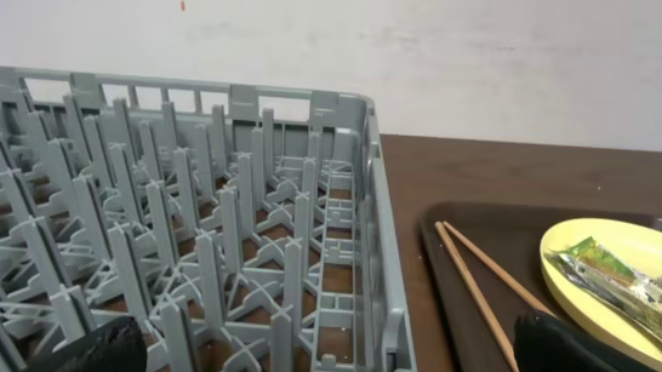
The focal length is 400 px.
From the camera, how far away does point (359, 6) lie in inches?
20.86

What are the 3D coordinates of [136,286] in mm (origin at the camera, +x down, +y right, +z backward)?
(68, -132, -262)

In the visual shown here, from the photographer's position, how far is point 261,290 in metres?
0.297

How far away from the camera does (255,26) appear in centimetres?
54.1

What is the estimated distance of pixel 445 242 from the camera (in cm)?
38.4

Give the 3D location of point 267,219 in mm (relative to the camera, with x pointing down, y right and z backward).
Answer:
(34, -63, -389)

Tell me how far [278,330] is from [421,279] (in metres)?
0.175

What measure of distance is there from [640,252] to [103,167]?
56.5 cm

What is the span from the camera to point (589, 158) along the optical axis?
1.944 ft

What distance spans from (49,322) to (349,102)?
35.4 centimetres

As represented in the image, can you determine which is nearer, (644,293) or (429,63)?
(644,293)

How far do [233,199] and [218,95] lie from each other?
0.223 meters

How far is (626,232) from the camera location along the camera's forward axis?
15.89 inches

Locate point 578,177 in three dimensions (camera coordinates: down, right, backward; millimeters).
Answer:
(-11, 334, -534)

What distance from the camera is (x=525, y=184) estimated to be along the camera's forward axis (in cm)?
50.7

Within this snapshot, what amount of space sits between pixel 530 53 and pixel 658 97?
0.217 m

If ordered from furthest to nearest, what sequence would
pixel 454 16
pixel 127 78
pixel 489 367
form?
1. pixel 454 16
2. pixel 127 78
3. pixel 489 367

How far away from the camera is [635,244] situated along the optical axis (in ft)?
1.296

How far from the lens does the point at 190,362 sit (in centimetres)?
21.6

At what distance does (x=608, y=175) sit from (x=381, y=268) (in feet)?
1.592

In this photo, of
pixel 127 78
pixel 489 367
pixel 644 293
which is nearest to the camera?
pixel 489 367

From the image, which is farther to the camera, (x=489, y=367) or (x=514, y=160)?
(x=514, y=160)

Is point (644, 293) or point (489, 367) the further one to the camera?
point (644, 293)
